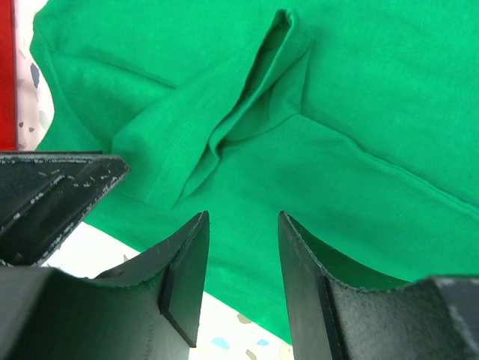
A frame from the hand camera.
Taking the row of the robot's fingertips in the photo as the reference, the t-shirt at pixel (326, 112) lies above it.
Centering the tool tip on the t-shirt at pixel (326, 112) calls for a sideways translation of 4.9 cm right.
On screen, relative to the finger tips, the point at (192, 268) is lower.
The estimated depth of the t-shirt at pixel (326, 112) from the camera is 17.2 cm.
